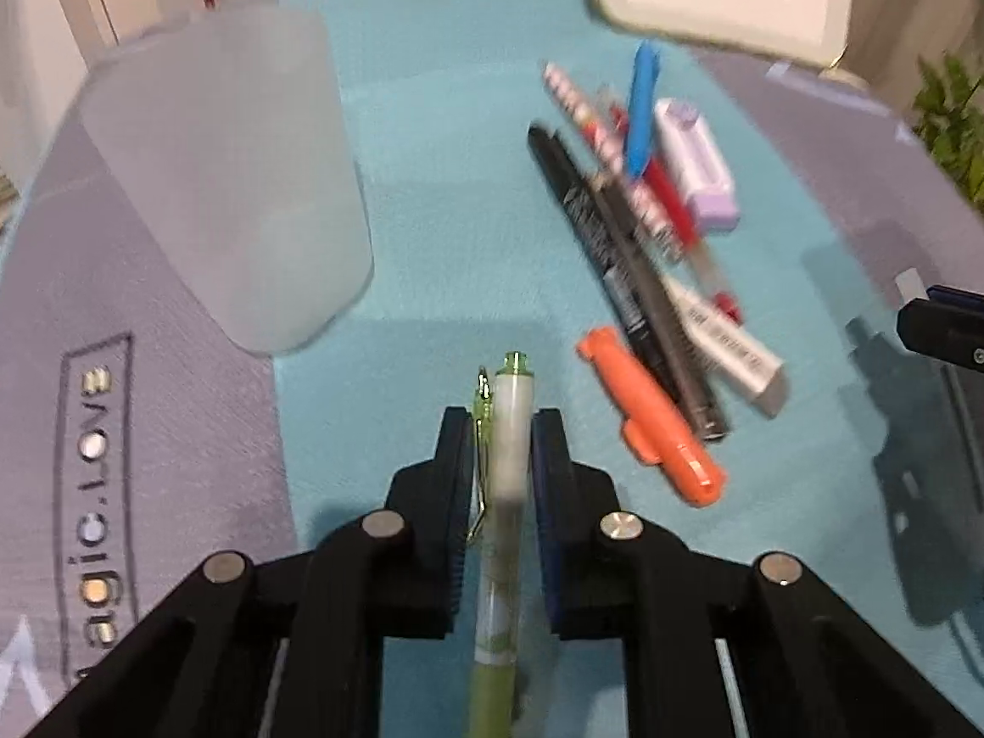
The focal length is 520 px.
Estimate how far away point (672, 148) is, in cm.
21.8
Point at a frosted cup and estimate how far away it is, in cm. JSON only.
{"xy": [235, 182], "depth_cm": 10.9}
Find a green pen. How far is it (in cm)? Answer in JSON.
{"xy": [506, 505], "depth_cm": 11.8}
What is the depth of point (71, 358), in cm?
15.7
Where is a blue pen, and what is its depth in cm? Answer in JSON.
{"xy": [642, 106], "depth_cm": 22.9}
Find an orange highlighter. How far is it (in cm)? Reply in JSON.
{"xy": [655, 420], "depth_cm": 15.0}
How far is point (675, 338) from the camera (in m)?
0.16
